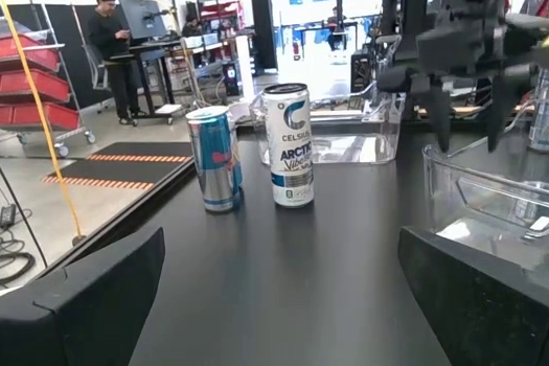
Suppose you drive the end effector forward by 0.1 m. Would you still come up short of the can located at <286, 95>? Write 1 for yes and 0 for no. 1
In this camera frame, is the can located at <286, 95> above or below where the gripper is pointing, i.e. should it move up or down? up
